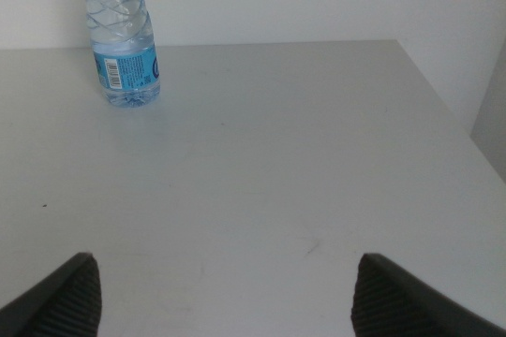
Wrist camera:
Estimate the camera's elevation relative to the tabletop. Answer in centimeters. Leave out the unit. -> 23.2
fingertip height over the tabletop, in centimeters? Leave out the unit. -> 13.4
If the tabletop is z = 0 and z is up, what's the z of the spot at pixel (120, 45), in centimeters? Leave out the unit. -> 7.2
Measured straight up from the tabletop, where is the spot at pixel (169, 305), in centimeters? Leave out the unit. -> 0.0
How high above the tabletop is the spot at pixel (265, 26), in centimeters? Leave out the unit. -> 2.5
